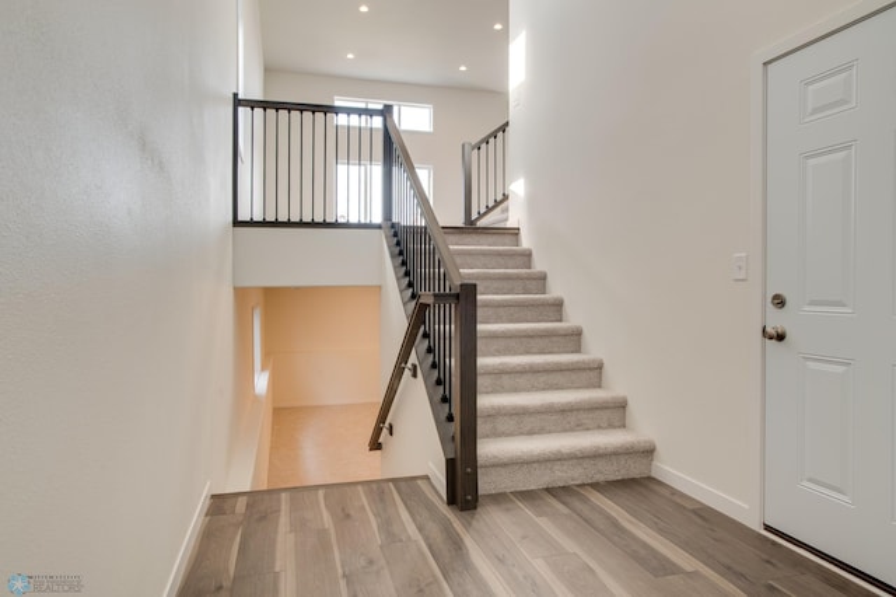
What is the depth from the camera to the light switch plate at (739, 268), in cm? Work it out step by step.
Edges: (740, 252), (740, 281)
True size across the line of sight ≈ 12.9 cm
Apparent size = 281 - 252 = 29 px
Focal length ≈ 530 px
Depth = focal length × true size / apparent size = 530 × 12.9 / 29 = 235.8 cm
